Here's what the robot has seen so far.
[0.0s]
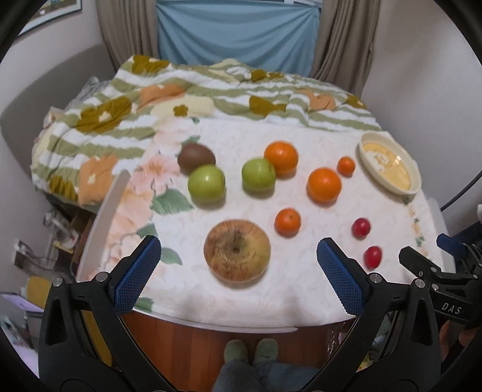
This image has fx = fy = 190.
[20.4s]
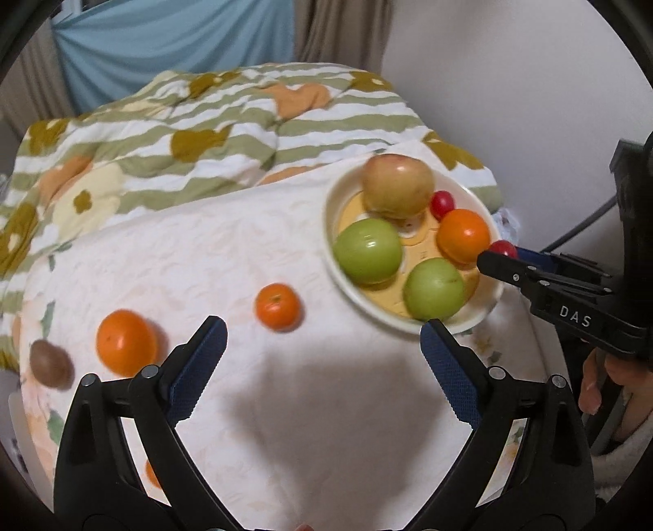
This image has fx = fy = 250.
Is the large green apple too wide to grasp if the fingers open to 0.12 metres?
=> No
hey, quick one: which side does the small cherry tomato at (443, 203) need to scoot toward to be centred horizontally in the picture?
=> left
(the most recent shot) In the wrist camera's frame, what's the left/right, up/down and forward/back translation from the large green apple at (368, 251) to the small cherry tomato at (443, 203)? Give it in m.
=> 0.096 to the right, 0.052 up and 0.065 forward
